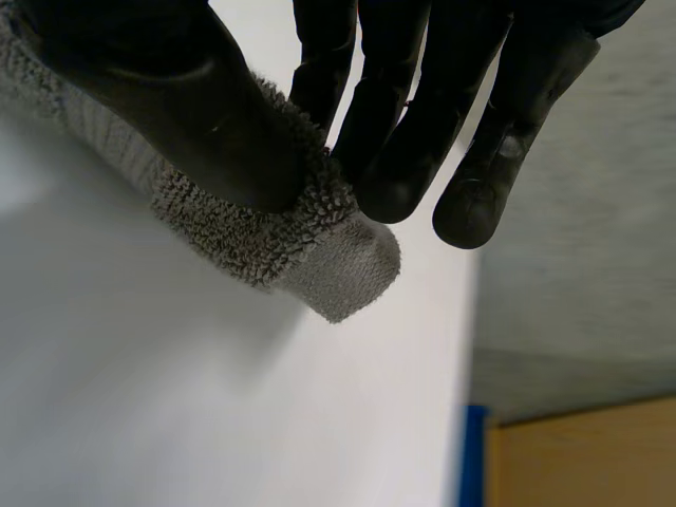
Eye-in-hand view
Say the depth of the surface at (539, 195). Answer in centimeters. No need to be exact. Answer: 66 centimeters
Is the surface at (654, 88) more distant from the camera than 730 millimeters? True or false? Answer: false
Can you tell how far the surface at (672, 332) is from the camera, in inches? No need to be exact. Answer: 28 inches
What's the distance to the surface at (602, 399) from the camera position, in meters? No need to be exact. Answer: 0.85 meters
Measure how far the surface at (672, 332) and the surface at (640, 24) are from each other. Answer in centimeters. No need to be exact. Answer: 52 centimeters
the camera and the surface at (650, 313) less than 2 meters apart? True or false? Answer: true
